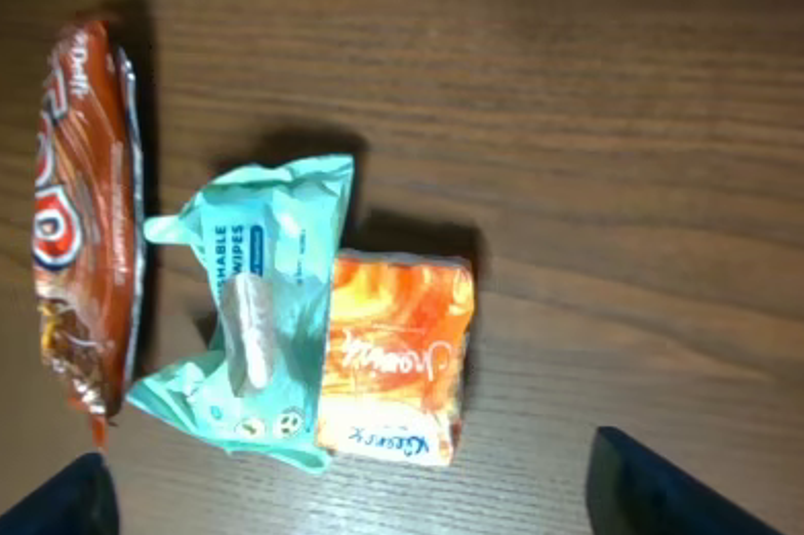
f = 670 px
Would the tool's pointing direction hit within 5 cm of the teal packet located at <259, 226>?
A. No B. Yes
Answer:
B
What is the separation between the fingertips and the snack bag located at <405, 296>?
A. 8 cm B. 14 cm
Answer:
B
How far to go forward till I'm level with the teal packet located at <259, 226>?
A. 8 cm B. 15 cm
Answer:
B
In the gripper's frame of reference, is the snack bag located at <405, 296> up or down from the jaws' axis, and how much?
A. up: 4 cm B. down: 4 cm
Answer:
B
